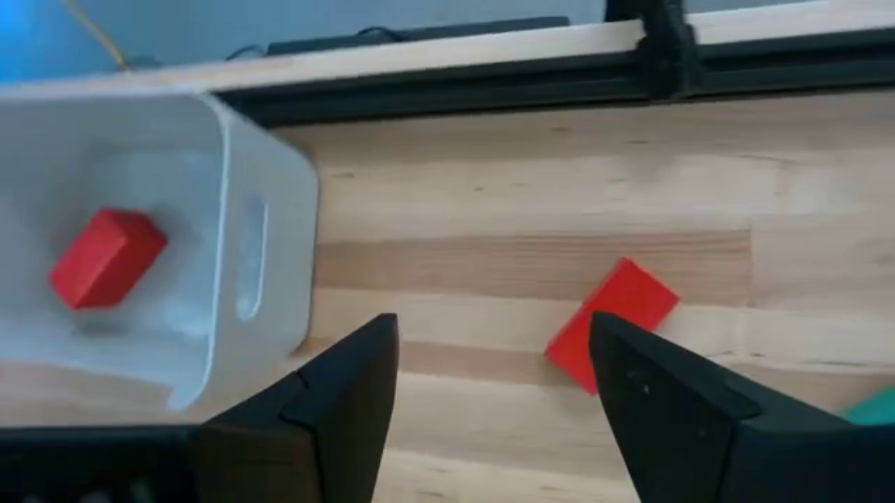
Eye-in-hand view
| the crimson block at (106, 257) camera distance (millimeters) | 270 |
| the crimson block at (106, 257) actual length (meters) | 0.069 |
